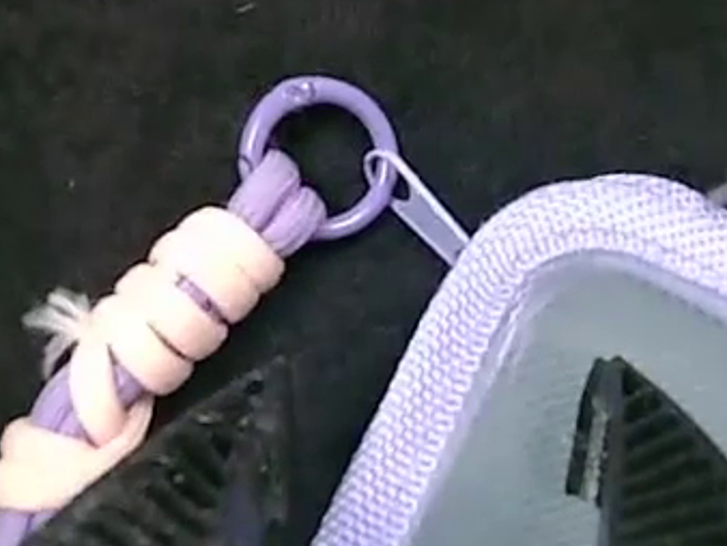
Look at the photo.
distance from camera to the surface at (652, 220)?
139 mm.

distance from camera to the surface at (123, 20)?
148 mm.

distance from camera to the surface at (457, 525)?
148 mm.

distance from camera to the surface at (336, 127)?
147 mm.

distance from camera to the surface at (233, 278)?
138 mm.

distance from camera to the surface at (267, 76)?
147 mm.

